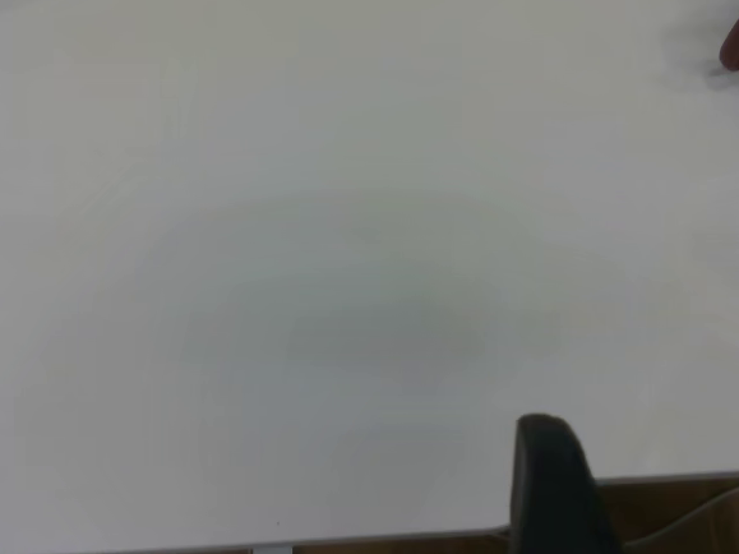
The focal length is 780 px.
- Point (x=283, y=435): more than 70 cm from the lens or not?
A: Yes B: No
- B
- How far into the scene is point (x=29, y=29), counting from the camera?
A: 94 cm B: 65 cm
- B
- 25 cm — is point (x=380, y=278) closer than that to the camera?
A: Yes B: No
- B
